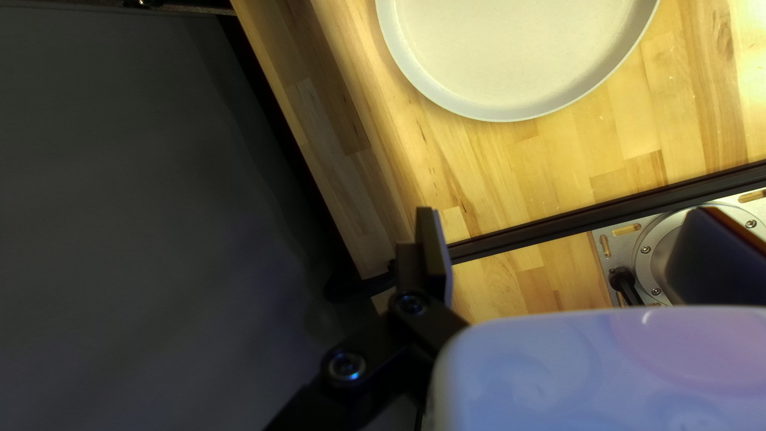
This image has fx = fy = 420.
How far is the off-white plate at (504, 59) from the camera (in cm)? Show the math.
Real size ~ 21.4 cm
Edges: (395, 60), (622, 60)
Size in pixels = 622 - 395 = 227 px
Depth = focal length * real size / size in pixels = 420 * 21.4 / 227 = 39.6 cm
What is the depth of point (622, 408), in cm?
6.1
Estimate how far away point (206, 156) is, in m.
0.512
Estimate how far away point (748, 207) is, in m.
0.421
